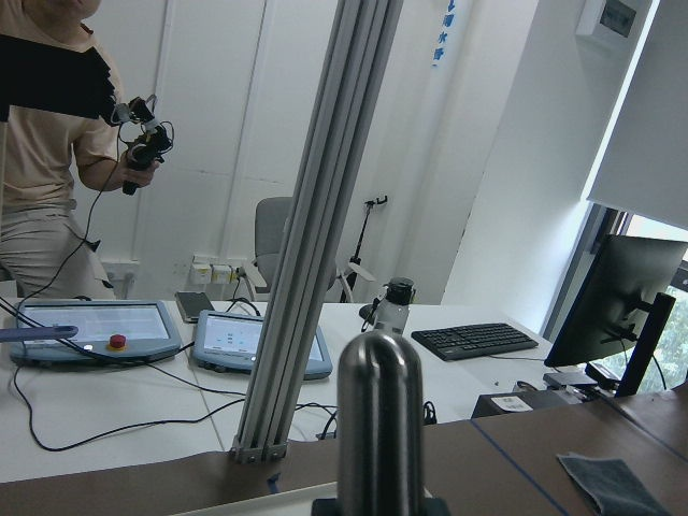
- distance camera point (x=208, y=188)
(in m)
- 2.47 meters from the camera.
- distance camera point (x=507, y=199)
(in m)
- About 2.52 meters.
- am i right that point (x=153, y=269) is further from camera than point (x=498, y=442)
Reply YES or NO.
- YES.
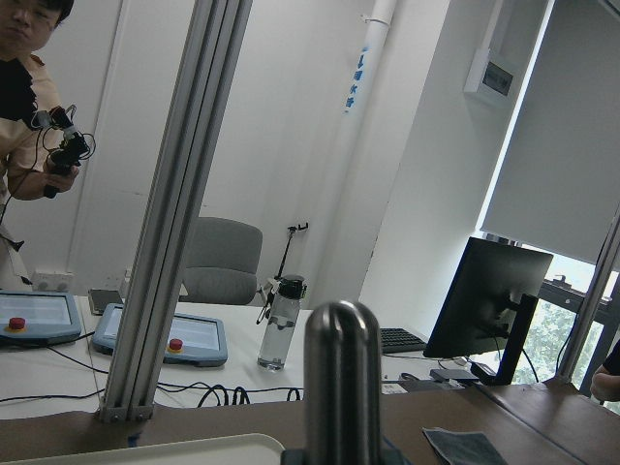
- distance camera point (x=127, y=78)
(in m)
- 2.25 meters from the camera.
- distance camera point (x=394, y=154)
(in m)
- About 2.45 meters.
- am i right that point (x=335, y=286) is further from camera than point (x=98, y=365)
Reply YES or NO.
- YES.
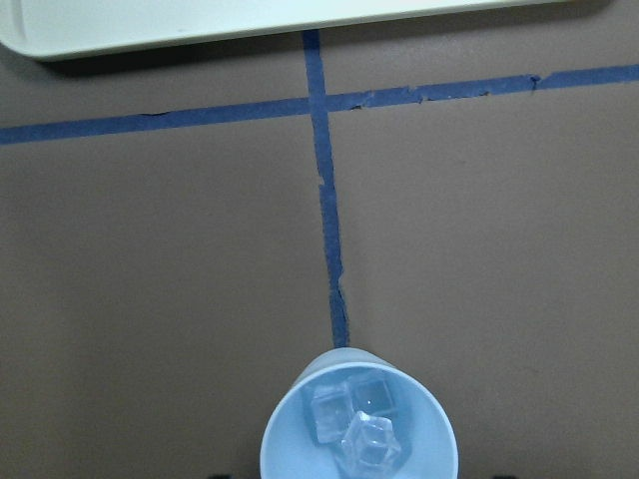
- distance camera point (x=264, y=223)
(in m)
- 0.27 meters from the camera.
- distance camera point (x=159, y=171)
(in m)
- About 0.27 meters.
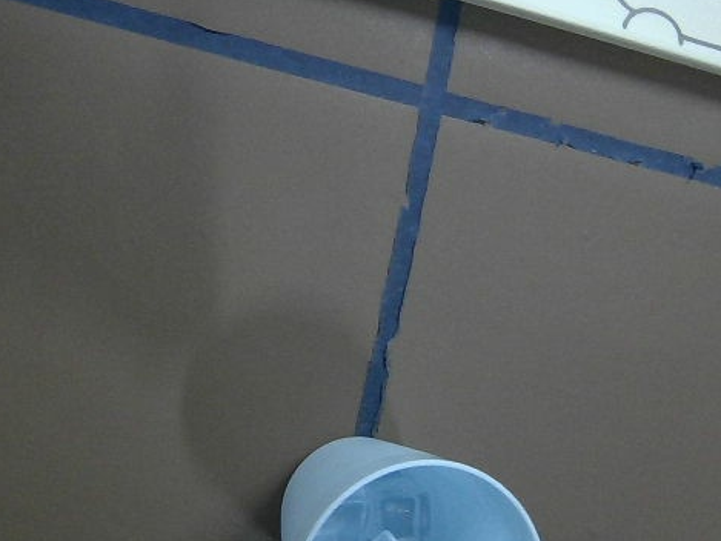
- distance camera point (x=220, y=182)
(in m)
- 0.28 meters from the camera.
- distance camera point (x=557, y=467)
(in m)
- About 0.31 meters.
